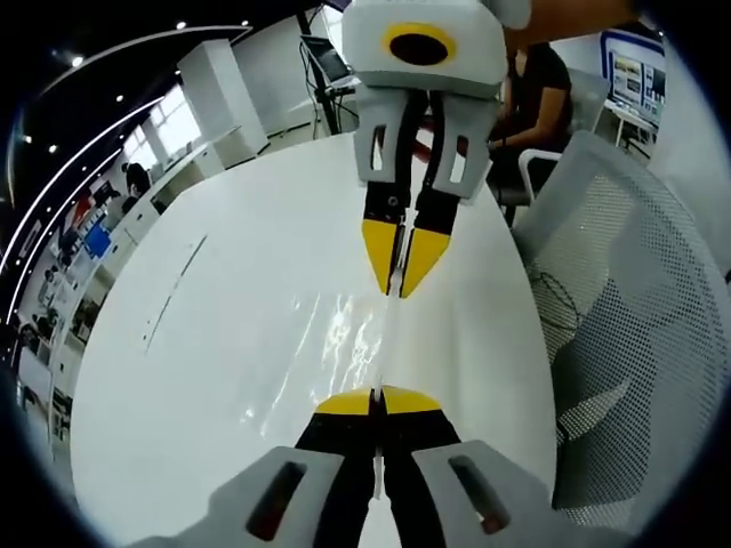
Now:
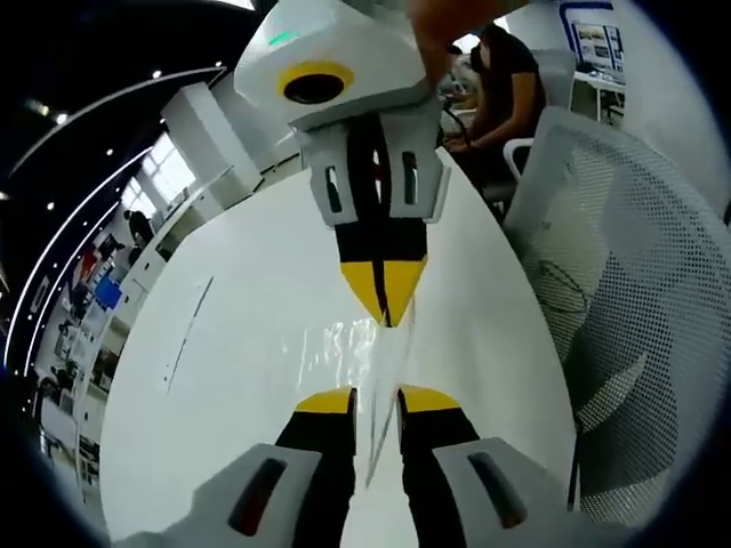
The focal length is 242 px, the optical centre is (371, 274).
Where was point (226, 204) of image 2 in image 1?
[228, 164]
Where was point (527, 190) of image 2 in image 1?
[543, 201]
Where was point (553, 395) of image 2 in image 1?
[540, 405]
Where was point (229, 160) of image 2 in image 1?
[237, 120]
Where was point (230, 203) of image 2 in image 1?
[232, 163]
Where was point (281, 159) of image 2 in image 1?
[291, 126]
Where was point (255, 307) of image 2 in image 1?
[248, 272]
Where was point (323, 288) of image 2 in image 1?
[323, 262]
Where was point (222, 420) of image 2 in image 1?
[201, 387]
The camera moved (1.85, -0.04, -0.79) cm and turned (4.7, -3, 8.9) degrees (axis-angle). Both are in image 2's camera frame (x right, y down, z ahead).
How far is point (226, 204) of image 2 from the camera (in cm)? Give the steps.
Same point in image 1: (228, 164)
Lens distortion: too large to triangulate
Depth ~ 322.5 cm
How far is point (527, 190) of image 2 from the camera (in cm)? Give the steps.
Same point in image 1: (543, 201)
Lens distortion: too large to triangulate
Depth ~ 23.6 cm
